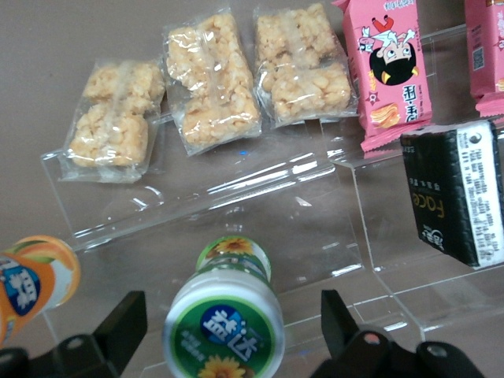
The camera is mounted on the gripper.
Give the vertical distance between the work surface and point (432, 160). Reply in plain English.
Relative to the work surface, the height of point (432, 160) is 12.6 cm.

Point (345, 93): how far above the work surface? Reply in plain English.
Relative to the work surface, the height of point (345, 93) is 5.9 cm.

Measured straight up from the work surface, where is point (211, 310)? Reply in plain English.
Measured up from the work surface, point (211, 310) is at 16.9 cm.

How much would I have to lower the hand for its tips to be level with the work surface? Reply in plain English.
The tool tip's height over the work surface is 14.3 cm.

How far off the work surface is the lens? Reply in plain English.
The camera is 29.2 cm above the work surface.

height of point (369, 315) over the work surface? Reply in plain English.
Point (369, 315) is 0.0 cm above the work surface.

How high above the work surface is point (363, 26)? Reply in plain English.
Measured up from the work surface, point (363, 26) is at 6.5 cm.

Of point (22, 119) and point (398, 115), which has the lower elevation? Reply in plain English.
Of point (22, 119) and point (398, 115), point (22, 119) is lower.

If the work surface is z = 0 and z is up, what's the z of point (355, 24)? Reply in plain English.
Measured up from the work surface, point (355, 24) is at 6.5 cm.

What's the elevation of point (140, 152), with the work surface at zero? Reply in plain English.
Measured up from the work surface, point (140, 152) is at 5.2 cm.

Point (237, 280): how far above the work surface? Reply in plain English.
Relative to the work surface, the height of point (237, 280) is 16.2 cm.

